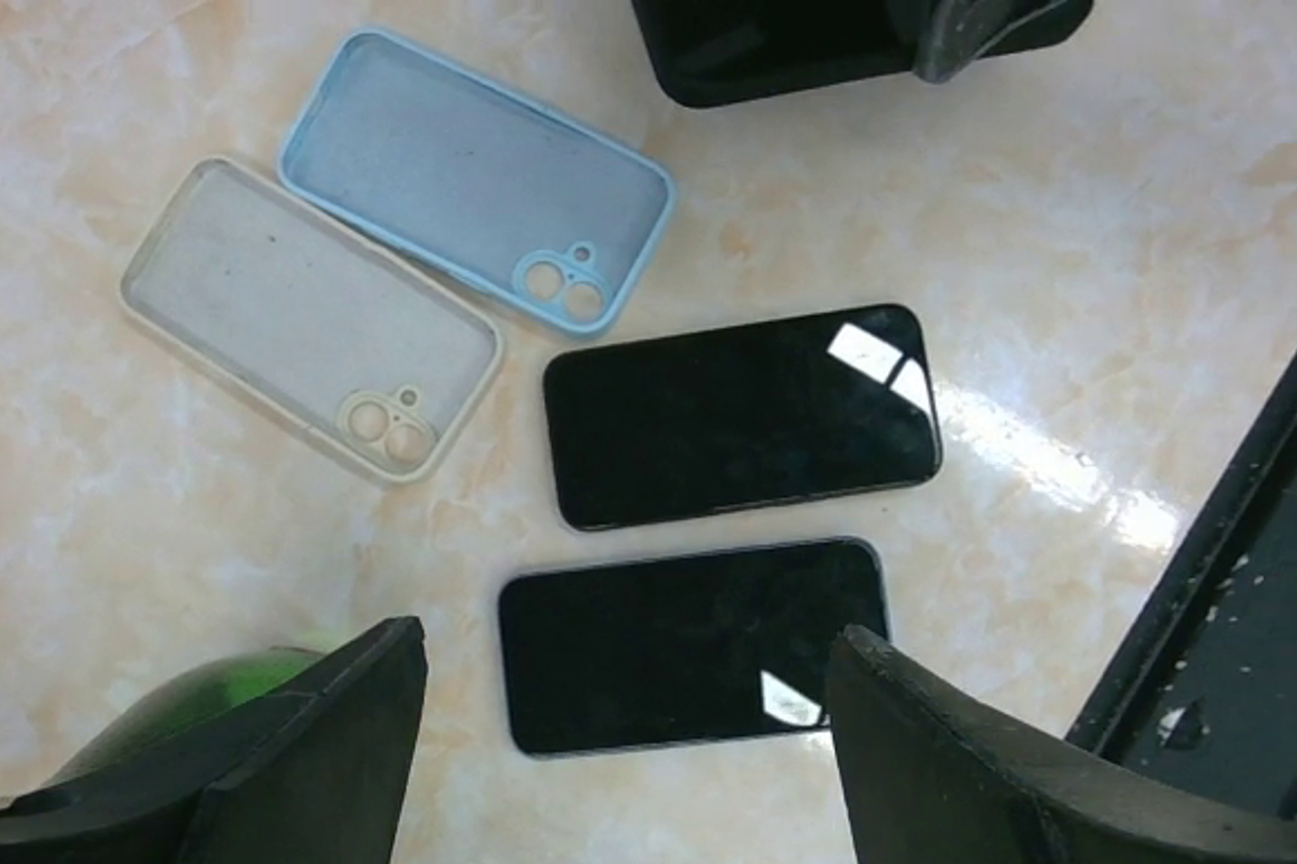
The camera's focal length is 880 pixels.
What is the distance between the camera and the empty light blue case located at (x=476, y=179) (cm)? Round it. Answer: Around 35 centimetres.
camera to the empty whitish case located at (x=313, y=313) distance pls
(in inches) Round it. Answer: It's roughly 14 inches from the lens.
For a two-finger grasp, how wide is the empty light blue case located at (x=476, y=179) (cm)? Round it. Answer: 8 centimetres or so.
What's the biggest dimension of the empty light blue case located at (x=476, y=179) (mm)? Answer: About 154 millimetres.
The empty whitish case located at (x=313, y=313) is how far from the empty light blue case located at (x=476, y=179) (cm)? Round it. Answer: I get 8 centimetres.
